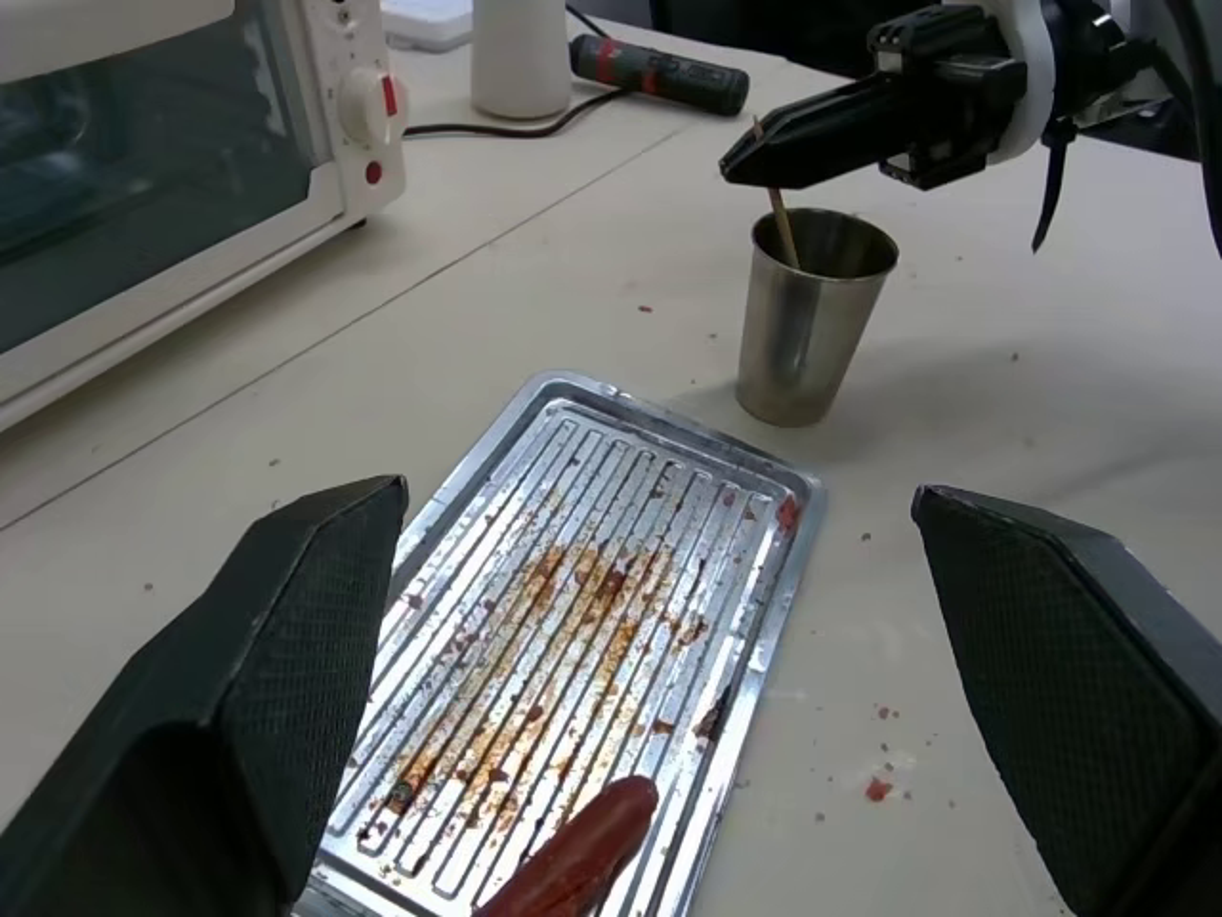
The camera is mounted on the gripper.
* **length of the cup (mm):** 93
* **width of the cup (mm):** 52
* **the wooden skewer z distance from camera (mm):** 321
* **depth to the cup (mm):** 305
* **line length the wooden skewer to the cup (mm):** 42
